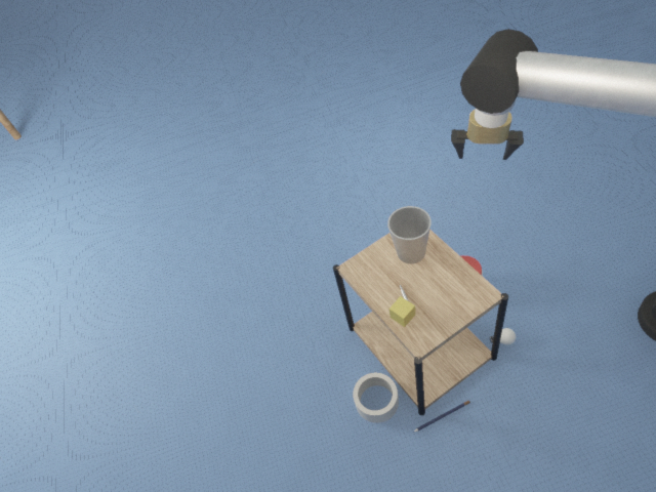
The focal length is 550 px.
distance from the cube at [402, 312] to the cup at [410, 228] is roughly 0.19 m
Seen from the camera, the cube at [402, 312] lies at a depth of 1.03 m.
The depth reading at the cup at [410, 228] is 1.13 m.
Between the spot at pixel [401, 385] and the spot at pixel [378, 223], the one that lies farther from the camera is the spot at pixel [378, 223].
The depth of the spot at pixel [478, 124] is 1.08 m.
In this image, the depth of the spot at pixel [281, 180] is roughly 1.71 m.
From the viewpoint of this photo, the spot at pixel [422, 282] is 1.10 m away.
